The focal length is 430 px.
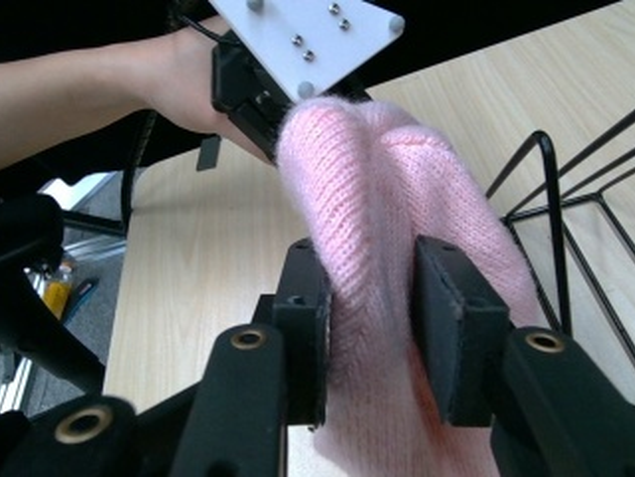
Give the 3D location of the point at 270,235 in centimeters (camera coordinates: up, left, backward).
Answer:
(0.2, 3.9, -36.3)

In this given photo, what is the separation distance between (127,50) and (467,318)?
0.273 m

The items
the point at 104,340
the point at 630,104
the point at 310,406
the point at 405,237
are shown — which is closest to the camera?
the point at 310,406

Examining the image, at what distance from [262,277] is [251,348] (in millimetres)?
277

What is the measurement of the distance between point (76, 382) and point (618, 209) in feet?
2.072

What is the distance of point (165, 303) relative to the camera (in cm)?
35.7

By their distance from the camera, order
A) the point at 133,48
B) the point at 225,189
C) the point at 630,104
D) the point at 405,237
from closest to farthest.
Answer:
the point at 405,237 < the point at 133,48 < the point at 630,104 < the point at 225,189

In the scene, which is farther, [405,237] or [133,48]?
[133,48]

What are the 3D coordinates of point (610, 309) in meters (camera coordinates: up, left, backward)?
(-0.042, -0.173, -0.249)

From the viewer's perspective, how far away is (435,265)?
3.56 inches

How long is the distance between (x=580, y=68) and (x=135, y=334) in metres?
0.434

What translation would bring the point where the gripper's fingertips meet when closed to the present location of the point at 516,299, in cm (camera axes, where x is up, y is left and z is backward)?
(-1.1, -4.5, -0.9)

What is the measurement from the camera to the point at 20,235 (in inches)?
15.84

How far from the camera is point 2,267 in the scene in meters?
0.392

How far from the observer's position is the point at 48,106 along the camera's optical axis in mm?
291

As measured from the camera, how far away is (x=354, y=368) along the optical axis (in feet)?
0.296

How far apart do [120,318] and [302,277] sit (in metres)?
0.325

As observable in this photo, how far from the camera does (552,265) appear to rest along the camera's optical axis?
10.87 inches

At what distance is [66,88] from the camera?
11.10 inches

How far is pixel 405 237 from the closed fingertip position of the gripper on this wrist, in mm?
16

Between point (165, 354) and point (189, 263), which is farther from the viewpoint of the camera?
point (189, 263)

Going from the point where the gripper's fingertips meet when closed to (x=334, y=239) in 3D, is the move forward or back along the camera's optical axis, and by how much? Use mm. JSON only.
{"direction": "back", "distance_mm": 23}

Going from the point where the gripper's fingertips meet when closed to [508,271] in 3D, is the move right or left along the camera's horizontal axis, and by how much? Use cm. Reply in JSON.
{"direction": "right", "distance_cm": 4.3}

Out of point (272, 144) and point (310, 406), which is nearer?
point (310, 406)

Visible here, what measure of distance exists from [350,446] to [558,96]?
1.186 feet

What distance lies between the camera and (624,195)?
287mm

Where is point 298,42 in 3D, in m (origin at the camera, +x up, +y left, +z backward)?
(0.077, 0.007, -0.169)
